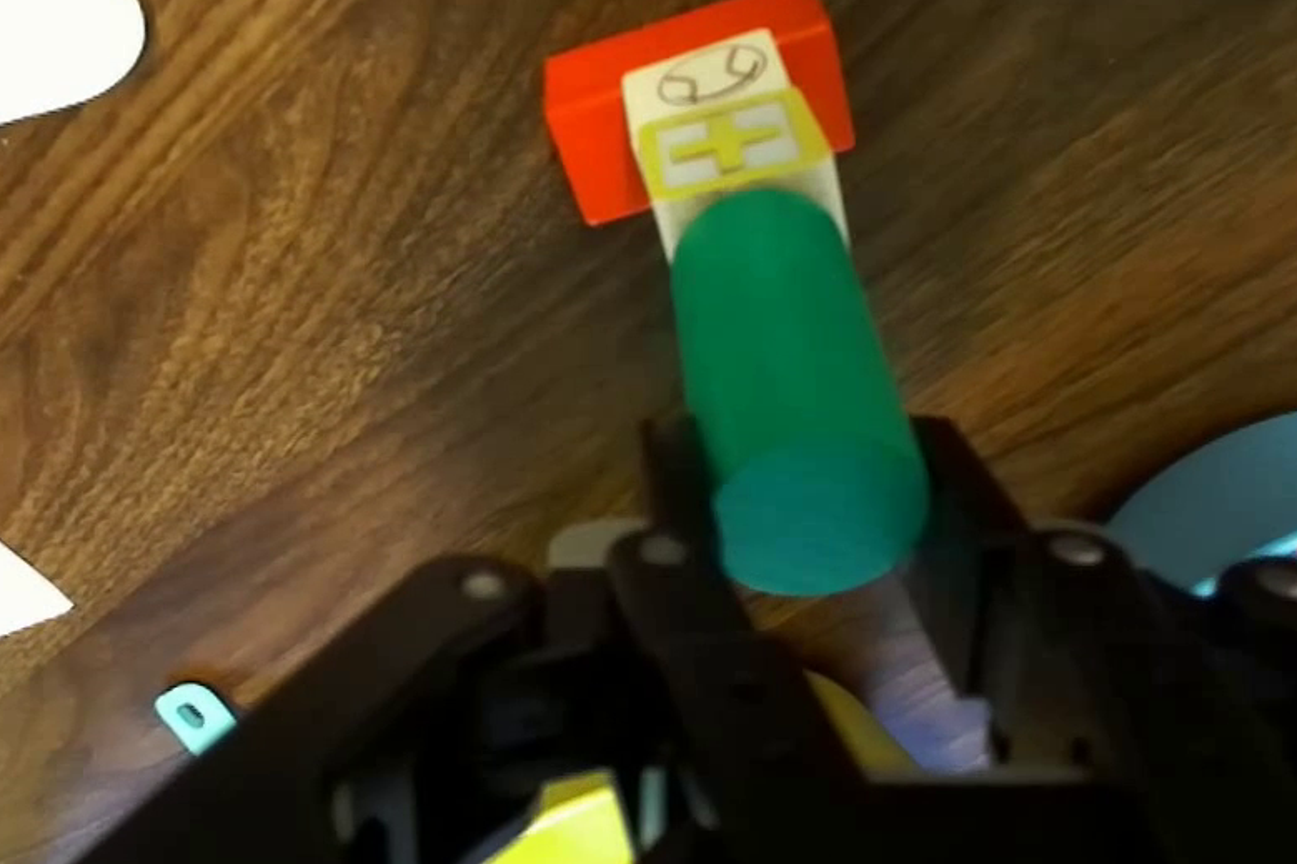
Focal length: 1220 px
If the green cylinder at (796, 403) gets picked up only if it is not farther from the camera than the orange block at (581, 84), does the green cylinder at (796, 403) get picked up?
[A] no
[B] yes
B
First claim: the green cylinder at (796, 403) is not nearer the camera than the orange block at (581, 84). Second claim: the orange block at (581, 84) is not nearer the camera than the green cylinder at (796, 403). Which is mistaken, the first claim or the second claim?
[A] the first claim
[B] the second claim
A
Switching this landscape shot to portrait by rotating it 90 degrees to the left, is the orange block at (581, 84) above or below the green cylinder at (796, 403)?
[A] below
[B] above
A
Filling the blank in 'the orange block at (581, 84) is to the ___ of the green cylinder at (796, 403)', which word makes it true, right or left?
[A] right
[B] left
B
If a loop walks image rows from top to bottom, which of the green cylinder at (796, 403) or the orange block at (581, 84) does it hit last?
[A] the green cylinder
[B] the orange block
A
